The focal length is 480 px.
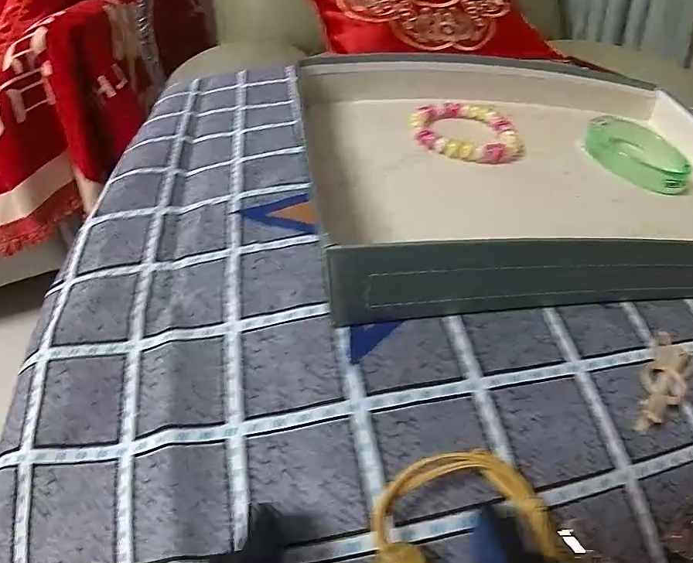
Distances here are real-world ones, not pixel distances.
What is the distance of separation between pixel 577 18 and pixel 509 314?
1236 mm

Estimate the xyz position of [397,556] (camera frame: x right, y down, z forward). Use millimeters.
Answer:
(12, 66, 101)

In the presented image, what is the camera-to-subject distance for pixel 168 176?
25.4 cm

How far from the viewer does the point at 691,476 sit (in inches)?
4.63

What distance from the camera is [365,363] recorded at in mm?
156

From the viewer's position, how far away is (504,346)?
6.28 inches

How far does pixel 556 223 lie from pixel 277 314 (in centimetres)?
13.4

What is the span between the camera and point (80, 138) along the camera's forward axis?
63.1cm

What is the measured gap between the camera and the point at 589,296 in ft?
0.562

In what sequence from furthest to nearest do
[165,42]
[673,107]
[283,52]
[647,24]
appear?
[165,42]
[647,24]
[283,52]
[673,107]

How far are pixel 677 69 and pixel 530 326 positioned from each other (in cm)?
93.7

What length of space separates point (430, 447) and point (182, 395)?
0.083 metres

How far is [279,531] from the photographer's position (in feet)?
0.377

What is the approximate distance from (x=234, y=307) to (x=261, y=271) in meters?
0.021

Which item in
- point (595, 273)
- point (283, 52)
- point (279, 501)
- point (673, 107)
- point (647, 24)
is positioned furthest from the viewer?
point (647, 24)

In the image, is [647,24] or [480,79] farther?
[647,24]

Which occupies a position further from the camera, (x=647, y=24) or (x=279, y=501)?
(x=647, y=24)

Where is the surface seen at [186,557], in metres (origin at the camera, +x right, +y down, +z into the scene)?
(-0.046, 0.074, 0.110)

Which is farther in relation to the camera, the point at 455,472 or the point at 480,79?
the point at 480,79

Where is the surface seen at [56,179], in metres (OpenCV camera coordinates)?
(-0.468, -0.193, 0.670)

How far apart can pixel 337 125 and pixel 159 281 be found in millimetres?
150

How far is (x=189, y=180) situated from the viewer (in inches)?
9.91

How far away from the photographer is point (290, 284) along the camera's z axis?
18.6cm
